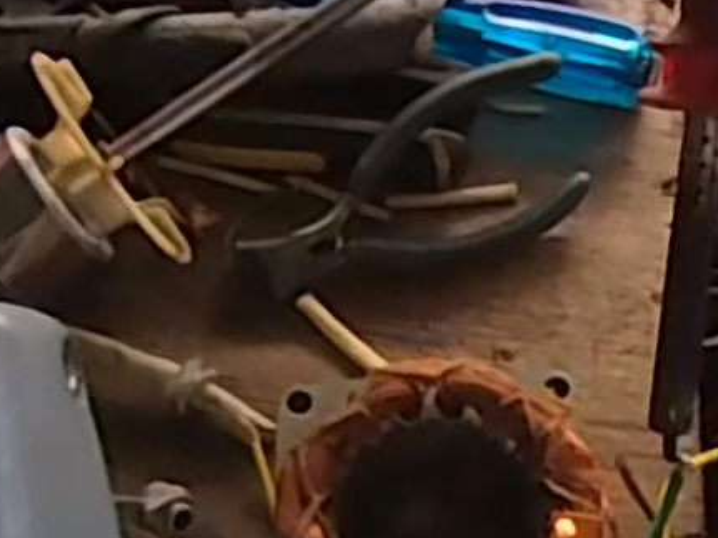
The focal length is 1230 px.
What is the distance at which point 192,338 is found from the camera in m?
0.361

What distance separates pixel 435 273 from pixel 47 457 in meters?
0.173

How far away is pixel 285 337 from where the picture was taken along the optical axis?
357mm

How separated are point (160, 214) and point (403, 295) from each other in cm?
7.4

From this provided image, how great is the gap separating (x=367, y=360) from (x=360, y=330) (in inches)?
0.48

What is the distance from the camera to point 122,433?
0.339 metres

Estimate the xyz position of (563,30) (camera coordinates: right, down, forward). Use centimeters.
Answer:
(6.4, -7.5, 38.1)

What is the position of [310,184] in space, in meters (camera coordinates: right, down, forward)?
(-0.014, -0.026, 0.379)

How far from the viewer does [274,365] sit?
35.1cm

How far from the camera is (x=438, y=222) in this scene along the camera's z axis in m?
0.374

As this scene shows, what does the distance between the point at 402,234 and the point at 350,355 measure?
43 millimetres

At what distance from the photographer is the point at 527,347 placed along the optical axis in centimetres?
35.3

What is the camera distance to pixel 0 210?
0.331m

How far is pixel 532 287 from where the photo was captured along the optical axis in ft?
1.191

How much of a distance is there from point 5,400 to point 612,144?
23.8cm

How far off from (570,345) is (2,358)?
0.187 metres

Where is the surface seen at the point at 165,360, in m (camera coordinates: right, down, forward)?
(-0.054, 0.025, 0.354)

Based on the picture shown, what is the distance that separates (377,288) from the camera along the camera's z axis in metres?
0.361
